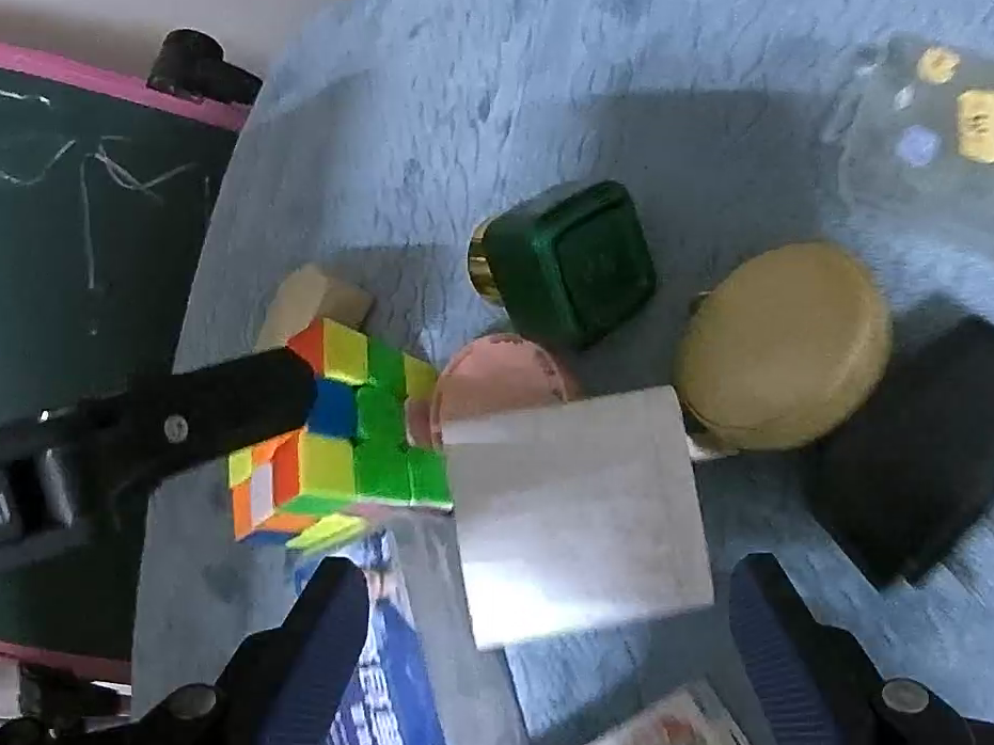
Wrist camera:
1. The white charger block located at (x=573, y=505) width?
5.4 cm
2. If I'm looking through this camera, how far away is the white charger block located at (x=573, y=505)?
14.3 cm
